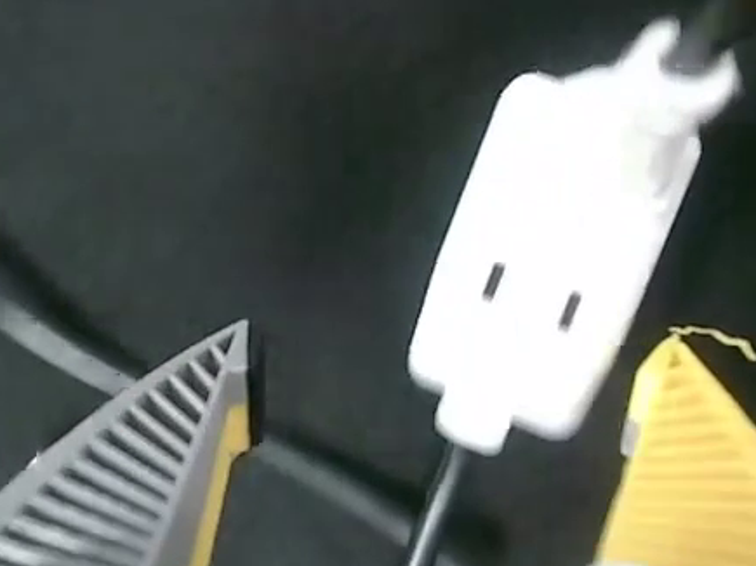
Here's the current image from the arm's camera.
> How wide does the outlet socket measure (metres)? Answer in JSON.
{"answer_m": 0.029}
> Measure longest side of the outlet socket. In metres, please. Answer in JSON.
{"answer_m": 0.076}
